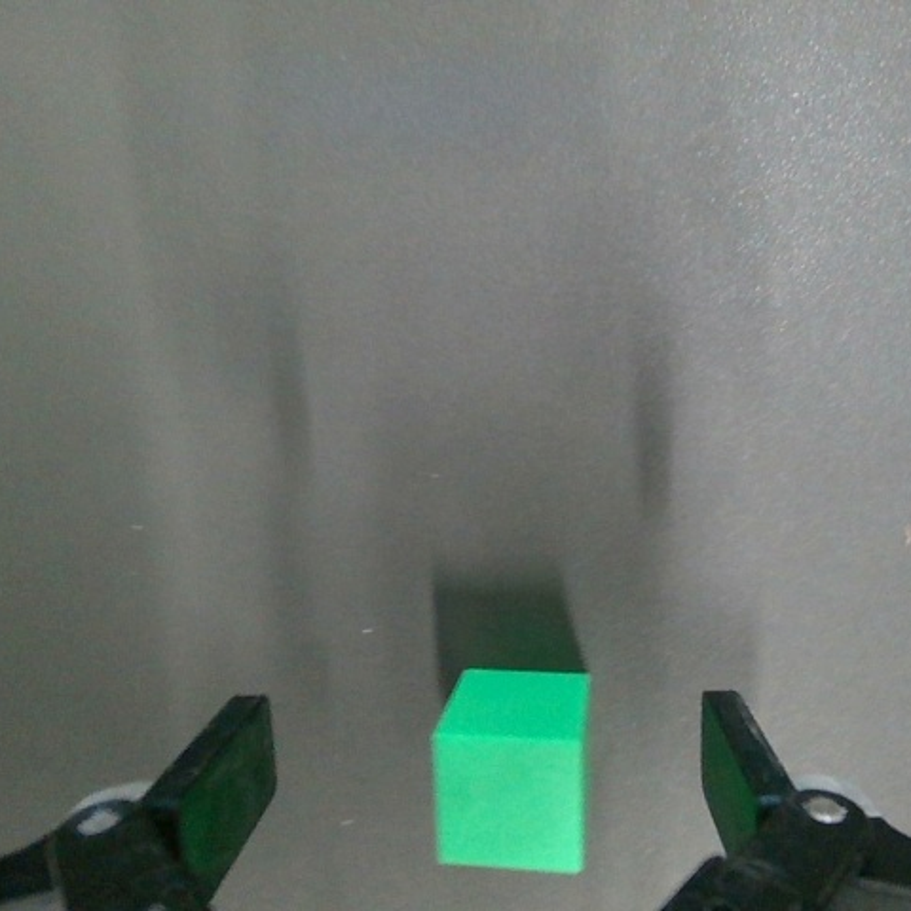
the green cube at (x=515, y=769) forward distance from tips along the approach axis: 0.8 cm
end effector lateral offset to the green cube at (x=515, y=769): Right: 0.6 cm
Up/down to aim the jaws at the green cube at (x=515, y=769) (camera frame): Down
